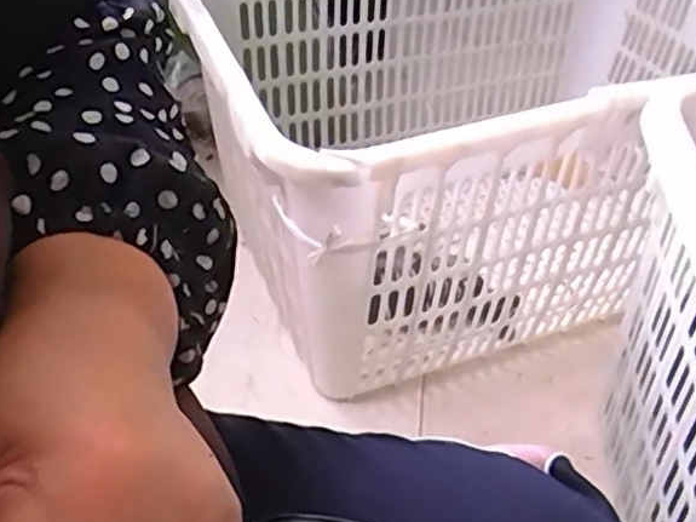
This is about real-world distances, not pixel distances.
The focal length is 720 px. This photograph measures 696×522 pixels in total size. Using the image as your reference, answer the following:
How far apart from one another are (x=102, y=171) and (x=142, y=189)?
16 millimetres

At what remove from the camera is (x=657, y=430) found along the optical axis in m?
0.62

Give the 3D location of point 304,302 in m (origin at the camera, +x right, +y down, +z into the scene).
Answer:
(-0.045, 0.042, 0.747)

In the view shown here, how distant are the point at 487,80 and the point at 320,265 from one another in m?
0.61

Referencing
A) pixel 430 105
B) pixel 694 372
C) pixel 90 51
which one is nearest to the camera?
pixel 90 51

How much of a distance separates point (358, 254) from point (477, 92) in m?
0.59

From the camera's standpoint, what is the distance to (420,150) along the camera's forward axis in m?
0.57

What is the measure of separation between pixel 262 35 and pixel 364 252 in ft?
1.42

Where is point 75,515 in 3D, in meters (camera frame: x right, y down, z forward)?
(-0.059, 0.054, 0.157)

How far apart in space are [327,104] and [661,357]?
0.60m

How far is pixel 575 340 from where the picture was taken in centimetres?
92.2

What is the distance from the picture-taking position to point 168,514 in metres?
0.17

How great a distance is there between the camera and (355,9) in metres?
0.99

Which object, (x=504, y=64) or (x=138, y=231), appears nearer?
(x=138, y=231)

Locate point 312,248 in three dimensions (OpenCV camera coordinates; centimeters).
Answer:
(-3.2, -1.2, 65.4)

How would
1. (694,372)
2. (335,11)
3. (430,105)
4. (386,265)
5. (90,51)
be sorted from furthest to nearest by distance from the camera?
(430,105) > (335,11) > (386,265) > (694,372) > (90,51)

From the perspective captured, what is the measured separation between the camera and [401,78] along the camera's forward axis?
1.08m

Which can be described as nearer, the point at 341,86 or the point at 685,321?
the point at 685,321

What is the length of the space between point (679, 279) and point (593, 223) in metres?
0.18

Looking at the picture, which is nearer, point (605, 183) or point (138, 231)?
point (138, 231)

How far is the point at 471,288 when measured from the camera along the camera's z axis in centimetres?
76.9

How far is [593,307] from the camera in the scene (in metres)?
0.93

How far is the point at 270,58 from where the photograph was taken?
0.97 m
